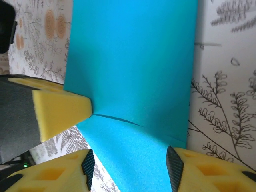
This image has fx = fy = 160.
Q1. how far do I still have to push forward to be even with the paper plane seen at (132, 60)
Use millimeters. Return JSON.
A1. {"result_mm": 39}

